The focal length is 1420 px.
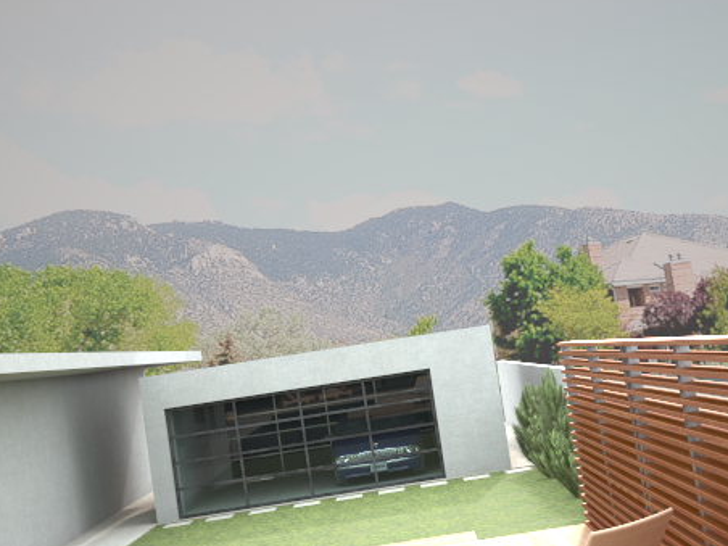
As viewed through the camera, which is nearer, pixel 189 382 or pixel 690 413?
pixel 690 413

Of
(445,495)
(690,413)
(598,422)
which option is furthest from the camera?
(445,495)

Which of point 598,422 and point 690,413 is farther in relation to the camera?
point 598,422

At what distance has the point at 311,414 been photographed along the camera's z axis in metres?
27.6

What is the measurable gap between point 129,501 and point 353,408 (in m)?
7.76

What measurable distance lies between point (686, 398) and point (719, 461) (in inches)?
18.4

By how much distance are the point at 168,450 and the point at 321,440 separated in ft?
9.53

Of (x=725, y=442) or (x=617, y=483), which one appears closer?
(x=725, y=442)

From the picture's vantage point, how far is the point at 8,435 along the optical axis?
23.6 metres

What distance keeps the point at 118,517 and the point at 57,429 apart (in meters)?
3.76

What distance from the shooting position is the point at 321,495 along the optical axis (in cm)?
2744

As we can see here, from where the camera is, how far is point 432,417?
2752 centimetres

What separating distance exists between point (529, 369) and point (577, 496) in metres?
10.7

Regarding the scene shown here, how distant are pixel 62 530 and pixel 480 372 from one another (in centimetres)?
824

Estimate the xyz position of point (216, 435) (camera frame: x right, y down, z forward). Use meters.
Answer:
(-2.81, 3.11, 27.57)

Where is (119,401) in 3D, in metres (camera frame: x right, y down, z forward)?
(-5.62, 2.96, 33.34)

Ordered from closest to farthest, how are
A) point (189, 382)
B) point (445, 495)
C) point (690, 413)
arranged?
point (690, 413), point (445, 495), point (189, 382)

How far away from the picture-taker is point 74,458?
91.9 feet

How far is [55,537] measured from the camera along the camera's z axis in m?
25.7

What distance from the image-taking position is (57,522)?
2593 centimetres

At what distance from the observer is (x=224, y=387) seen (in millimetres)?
27475

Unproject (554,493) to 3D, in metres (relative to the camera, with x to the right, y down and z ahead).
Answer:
(2.95, 3.40, 21.97)

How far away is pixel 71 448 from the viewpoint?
1097 inches
